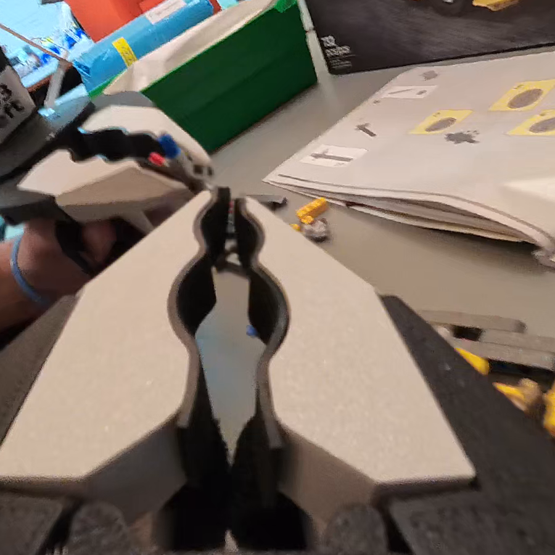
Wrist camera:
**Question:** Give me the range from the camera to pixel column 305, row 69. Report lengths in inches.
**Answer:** 22.5

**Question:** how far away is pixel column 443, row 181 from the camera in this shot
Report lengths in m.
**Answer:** 0.298

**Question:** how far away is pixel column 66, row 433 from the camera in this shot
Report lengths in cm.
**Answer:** 6.9

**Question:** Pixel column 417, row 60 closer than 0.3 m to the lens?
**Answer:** No

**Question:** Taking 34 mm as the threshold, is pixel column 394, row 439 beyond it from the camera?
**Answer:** Yes

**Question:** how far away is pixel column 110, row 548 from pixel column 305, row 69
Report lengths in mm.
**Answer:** 585

